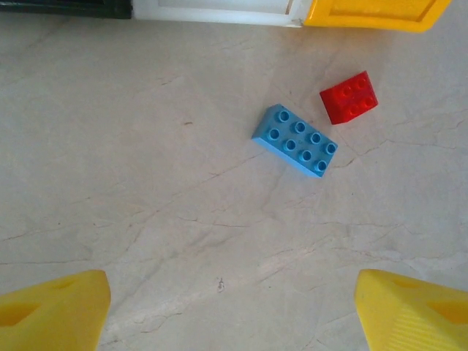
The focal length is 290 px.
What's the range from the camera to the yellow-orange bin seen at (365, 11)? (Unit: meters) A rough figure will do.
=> Approx. 0.22 m.
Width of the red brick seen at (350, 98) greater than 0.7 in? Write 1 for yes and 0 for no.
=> 1
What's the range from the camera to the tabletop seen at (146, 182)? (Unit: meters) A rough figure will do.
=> Approx. 0.22 m.
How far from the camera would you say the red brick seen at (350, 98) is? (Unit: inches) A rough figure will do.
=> Approx. 9 in.
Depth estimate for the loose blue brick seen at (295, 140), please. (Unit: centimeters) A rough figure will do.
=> Approx. 23 cm.
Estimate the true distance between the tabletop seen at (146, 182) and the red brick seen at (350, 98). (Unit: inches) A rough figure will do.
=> Approx. 7 in.
